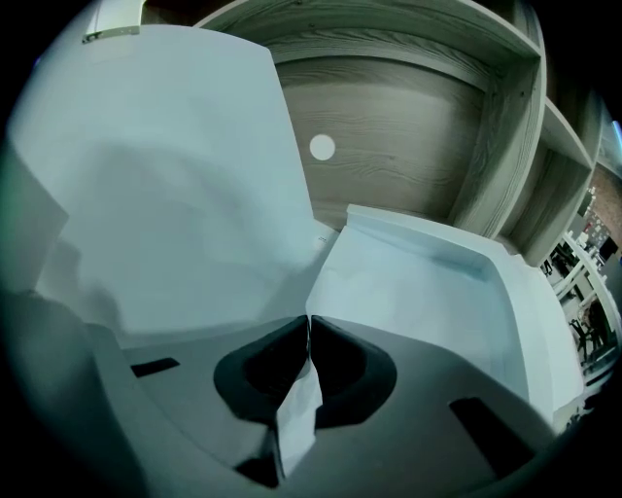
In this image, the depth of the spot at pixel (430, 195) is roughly 24.8 centimeters.
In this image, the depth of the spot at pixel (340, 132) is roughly 22.5 centimeters.
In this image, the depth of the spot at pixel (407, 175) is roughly 24.0 centimeters.
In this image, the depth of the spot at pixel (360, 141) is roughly 22.7 centimeters.
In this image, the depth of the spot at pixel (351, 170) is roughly 26.7 centimeters.
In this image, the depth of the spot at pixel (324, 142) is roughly 24.4 centimeters.
